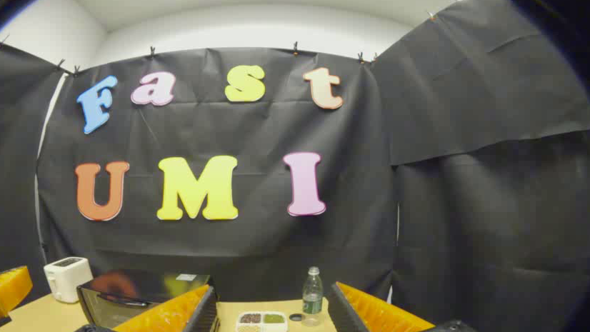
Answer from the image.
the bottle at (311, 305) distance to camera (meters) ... 0.541
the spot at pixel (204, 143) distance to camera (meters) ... 0.960
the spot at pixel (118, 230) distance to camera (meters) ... 0.756
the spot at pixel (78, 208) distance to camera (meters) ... 0.722
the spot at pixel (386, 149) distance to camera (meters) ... 1.108
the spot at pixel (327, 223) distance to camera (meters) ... 0.959
